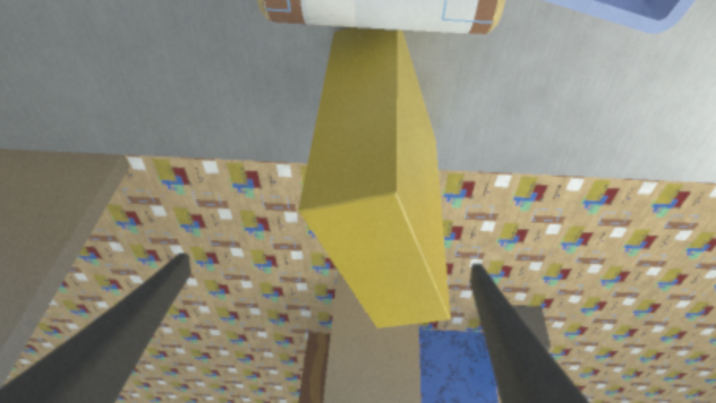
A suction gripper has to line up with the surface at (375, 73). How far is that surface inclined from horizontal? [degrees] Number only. 90
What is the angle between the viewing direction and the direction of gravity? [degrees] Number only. 49
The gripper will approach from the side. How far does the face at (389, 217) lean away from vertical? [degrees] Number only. 90
